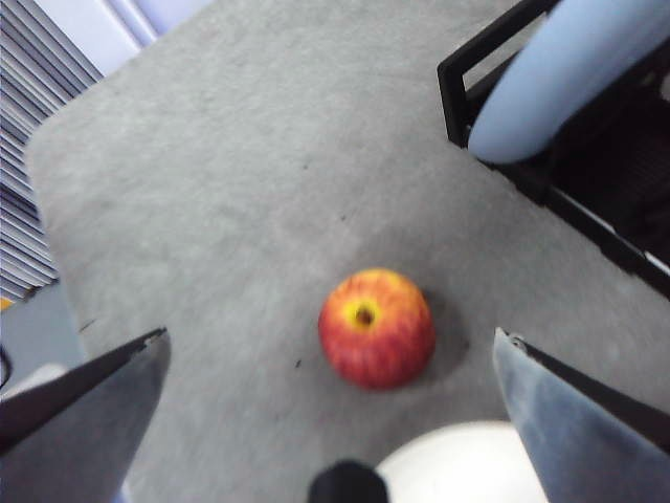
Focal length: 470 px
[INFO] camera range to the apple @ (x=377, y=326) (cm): 26.9
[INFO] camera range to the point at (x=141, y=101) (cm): 55.1
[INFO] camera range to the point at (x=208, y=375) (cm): 35.8
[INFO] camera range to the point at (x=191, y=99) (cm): 52.3
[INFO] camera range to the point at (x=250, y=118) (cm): 47.8
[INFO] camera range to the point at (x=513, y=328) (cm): 30.6
